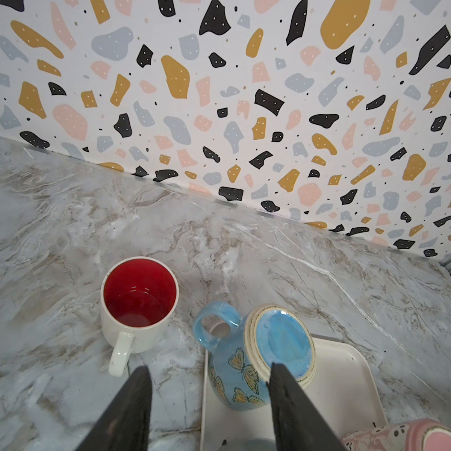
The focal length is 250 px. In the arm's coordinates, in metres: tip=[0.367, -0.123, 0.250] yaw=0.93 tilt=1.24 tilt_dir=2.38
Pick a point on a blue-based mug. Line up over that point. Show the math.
Blue-based mug: at (268, 337)
Where the gripper would land: (138, 446)
Gap right in the picture ≈ 0.101 m
Gap up in the picture ≈ 0.075 m
Picture right, in the arm's axes = (cos(yaw), sin(yaw)) = (cos(0.93), sin(0.93)) = (0.598, 0.802)
Picture up, in the arm's axes = (-sin(yaw), cos(yaw)) = (-0.802, 0.598)
Move = gap right × picture right + gap up × picture up = 0.101 × (0.598, 0.802) + 0.075 × (-0.802, 0.598) = (0.000, 0.126) m
Goal = tip + move = (0.367, -0.123) + (0.000, 0.126) = (0.367, 0.003) m
Length of the move = √(0.000² + 0.126²) = 0.126 m
Lined up before the move (within 0.02 m)? 0.126 ≥ 0.02, so no
